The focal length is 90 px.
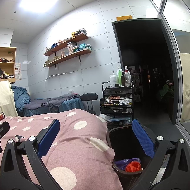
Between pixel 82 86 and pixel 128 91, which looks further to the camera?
pixel 82 86

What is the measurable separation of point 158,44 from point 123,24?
2.939 ft

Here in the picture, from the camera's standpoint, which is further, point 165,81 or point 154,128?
point 165,81

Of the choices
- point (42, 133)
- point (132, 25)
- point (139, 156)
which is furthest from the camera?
point (132, 25)

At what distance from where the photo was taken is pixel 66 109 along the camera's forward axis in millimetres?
1212

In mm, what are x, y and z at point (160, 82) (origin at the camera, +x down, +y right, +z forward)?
(-355, 1881, 2052)

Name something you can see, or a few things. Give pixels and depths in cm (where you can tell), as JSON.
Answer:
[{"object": "dark trash bin", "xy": [125, 147], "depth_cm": 46.0}, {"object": "black rolling cart", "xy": [116, 105], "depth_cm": 84.8}, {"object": "glass sliding door", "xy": [189, 88]}]

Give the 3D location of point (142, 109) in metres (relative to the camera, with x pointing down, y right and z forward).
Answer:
(0.442, 1.387, 2.361)

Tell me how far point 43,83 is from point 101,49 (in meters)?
1.818

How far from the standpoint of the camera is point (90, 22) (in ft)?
4.593

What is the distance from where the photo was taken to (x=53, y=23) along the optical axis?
1769 mm

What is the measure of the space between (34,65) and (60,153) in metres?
3.038

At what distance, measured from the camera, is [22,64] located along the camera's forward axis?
2.353 metres

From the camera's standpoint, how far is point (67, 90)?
1.869 meters

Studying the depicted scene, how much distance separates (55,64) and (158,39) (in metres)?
2.399

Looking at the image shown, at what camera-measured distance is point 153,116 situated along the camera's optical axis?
1.802 m

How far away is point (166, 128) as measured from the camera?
45.09 inches

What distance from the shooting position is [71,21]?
1548 mm
